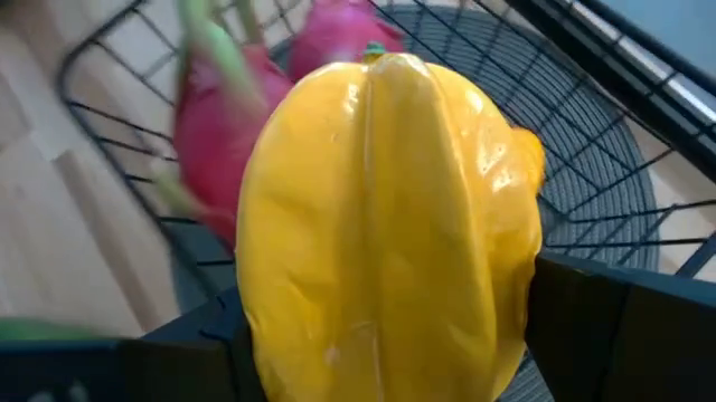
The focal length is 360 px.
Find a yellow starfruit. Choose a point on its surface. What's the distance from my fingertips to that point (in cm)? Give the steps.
Where the fingertips would meet: pixel (400, 264), depth ~ 10.9 cm
Yellow starfruit: pixel (385, 223), depth ~ 7.2 cm
Forward = object depth - fingertip depth = 7.2 - 10.9 = -3.7 cm
Right of the fingertips ~ -0.7 cm
Down from the fingertips ~ -1.4 cm
Straight-line distance = sqrt(forward**2 + right**2 + down**2) = sqrt((-3.7)**2 + (-0.7)**2 + (-1.4)**2) = 4.0 cm
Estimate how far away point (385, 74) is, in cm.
7.5
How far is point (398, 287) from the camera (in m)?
0.071
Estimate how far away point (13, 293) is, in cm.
29.9
